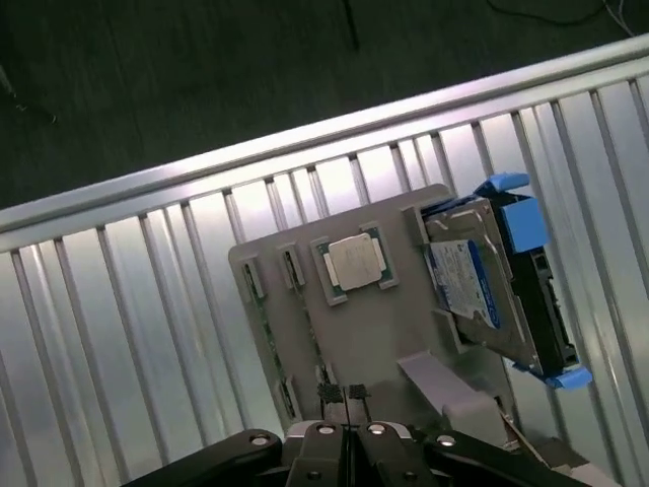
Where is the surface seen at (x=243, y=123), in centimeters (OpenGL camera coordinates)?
(-24.2, 37.9, -120.9)

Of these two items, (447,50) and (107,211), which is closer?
(107,211)

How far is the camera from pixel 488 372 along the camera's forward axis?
361 millimetres

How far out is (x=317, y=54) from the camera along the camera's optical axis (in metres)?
1.23

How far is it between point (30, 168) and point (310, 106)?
860 mm

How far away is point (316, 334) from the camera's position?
35.5 centimetres

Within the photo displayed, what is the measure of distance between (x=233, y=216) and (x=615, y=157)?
367 millimetres

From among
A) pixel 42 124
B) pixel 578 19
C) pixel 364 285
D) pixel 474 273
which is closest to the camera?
pixel 474 273

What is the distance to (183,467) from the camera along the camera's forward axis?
0.285 ft

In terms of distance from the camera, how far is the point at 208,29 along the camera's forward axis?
4.012 ft

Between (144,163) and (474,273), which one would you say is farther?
(144,163)

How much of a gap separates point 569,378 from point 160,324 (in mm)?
316

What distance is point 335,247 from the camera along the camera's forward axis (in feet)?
1.13

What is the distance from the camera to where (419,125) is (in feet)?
1.22

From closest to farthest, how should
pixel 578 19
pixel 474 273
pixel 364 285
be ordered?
pixel 474 273 < pixel 364 285 < pixel 578 19

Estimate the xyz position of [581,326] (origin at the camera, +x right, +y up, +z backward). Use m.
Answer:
(0.244, -0.074, -0.374)

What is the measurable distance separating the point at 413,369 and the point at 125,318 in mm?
259

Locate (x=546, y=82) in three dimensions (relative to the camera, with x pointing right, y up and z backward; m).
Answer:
(0.213, 0.159, -0.379)

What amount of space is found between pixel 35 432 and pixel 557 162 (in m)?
0.54

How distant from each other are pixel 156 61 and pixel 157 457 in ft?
3.94

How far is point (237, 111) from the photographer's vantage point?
47.67 inches

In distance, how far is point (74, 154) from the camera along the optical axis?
1185mm

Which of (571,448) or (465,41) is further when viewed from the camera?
(465,41)
